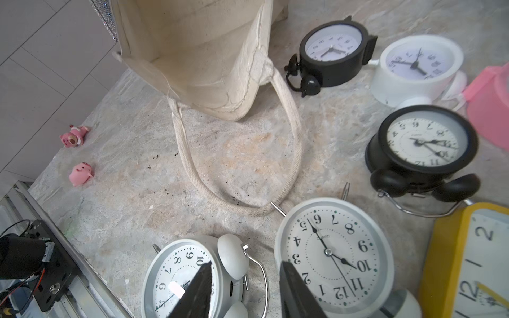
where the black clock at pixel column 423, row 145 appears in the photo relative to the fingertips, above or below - Above
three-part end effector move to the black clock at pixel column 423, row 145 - Right by 7.4 in, up by 0.9 in, forward by 4.7 in
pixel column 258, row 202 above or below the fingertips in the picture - Above
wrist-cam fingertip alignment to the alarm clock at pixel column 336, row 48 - Right by 5.7 in, up by 4.8 in
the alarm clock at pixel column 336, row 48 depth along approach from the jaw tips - 11.2 in
